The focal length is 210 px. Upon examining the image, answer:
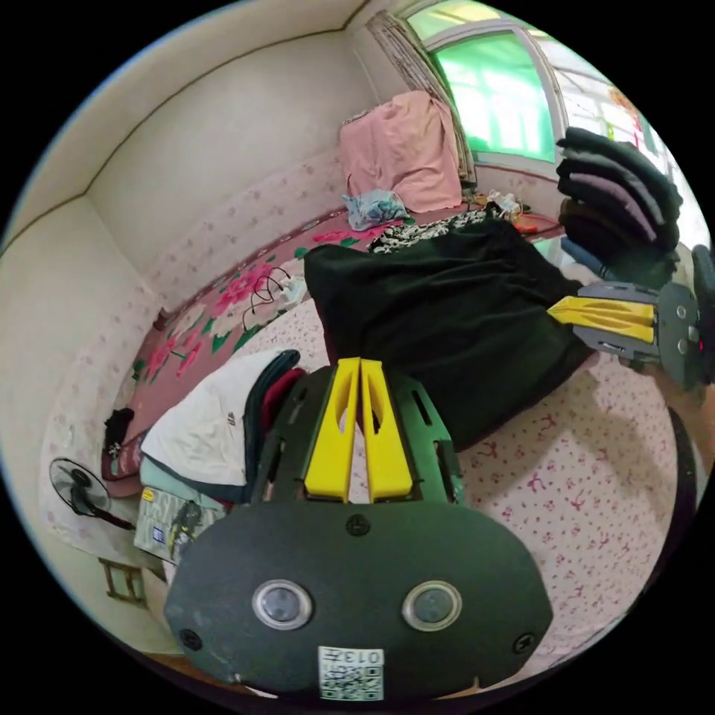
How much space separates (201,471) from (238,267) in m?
2.302

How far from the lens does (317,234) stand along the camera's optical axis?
155.2 cm

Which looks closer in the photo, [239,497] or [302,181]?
[239,497]

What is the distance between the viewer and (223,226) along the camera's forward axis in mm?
1677

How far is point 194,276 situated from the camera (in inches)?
74.11

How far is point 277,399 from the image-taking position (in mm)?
430

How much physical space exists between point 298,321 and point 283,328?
59mm

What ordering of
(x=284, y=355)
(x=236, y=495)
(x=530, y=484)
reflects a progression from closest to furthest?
(x=530, y=484) → (x=236, y=495) → (x=284, y=355)

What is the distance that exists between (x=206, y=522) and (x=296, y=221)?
2537mm

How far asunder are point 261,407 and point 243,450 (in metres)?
0.102

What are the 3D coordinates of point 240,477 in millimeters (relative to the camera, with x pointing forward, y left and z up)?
(334, 232, -224)

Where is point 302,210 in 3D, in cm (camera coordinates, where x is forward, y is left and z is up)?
(187.8, 61.7, 165.6)

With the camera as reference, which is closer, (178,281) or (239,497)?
(239,497)

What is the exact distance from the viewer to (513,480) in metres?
0.256

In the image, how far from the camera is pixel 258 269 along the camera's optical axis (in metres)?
1.541

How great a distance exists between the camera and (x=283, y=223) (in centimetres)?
190.7

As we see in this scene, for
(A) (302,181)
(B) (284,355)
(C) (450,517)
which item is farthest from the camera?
(A) (302,181)

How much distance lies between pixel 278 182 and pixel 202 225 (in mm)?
932

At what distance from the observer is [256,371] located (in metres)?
0.419

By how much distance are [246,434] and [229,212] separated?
240.6 centimetres

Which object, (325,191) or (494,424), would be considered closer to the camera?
(494,424)

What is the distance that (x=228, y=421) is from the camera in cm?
39.9

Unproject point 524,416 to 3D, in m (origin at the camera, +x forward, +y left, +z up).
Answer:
(0.299, -0.297, -0.097)
